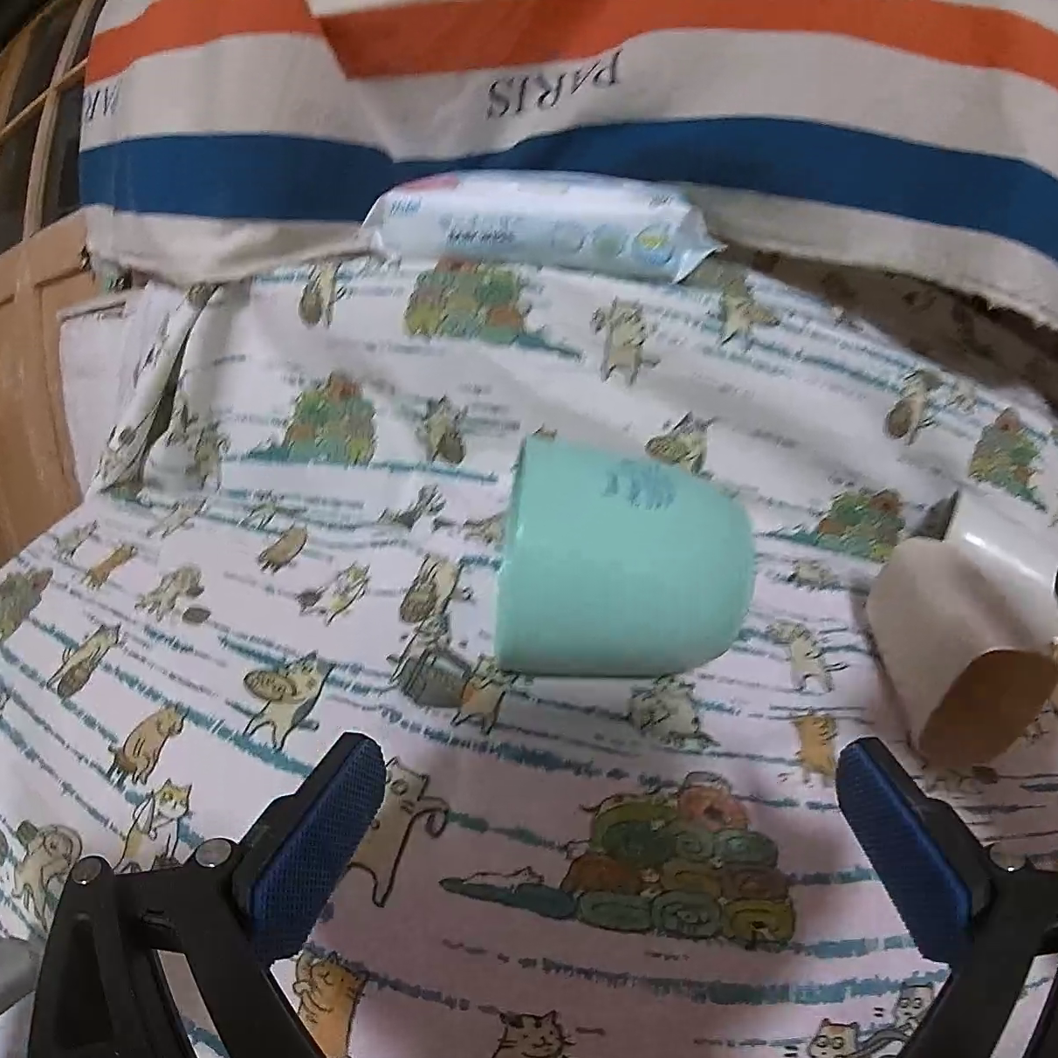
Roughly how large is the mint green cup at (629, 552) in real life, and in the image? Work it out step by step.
True size ≈ 8.3 cm
Opposite edges: (612, 677), (642, 458)
Size in the image = √((642 − 612)² + (677 − 458)²) = 221 px
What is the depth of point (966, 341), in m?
0.406
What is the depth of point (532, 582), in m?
0.168
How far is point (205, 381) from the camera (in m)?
0.284
